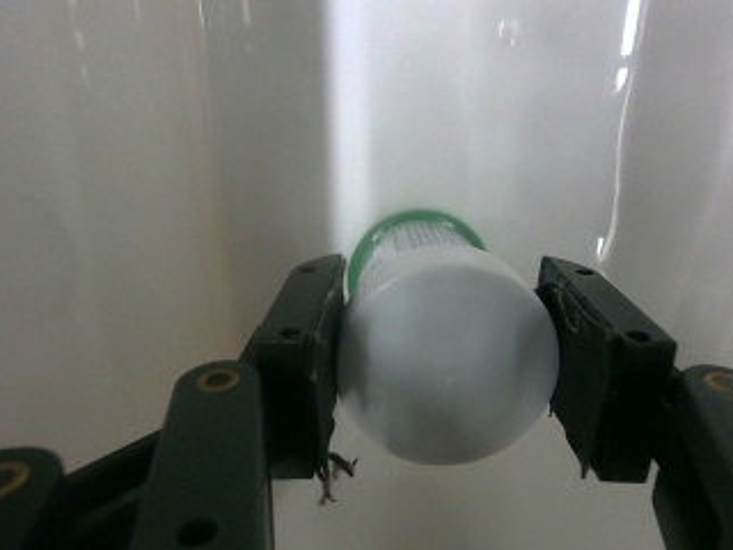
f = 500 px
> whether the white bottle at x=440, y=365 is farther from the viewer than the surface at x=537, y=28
no
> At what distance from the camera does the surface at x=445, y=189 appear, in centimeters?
14.1 centimeters
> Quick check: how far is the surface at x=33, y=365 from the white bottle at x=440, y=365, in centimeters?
15.2 centimeters
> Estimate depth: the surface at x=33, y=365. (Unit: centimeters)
17.2 centimeters
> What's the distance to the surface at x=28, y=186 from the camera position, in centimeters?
14.8 centimeters
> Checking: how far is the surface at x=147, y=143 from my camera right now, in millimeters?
141 millimeters
